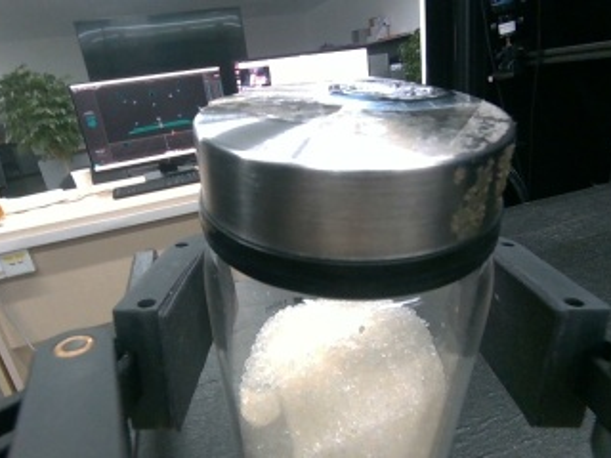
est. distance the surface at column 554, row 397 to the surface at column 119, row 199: 1.6 m
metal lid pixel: column 352, row 170
